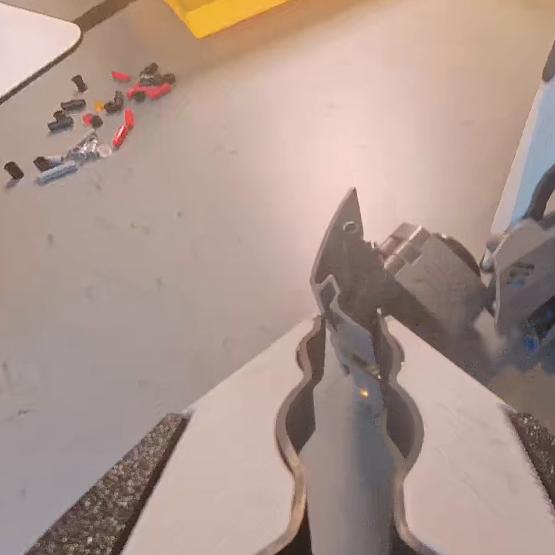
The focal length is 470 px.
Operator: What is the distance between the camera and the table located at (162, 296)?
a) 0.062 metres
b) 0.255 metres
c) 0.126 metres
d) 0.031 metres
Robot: b)
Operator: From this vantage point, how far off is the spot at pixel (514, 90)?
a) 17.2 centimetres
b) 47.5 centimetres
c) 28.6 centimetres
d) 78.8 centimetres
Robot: c)
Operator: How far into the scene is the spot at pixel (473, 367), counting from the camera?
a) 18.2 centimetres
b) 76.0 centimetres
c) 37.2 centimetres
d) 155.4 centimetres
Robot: a)
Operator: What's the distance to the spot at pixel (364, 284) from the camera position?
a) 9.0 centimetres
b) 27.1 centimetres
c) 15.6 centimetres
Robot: c)
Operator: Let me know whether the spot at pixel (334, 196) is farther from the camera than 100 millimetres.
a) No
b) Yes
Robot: b)
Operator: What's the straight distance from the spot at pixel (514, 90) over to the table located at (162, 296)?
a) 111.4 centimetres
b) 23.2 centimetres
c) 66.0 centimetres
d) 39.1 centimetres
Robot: b)
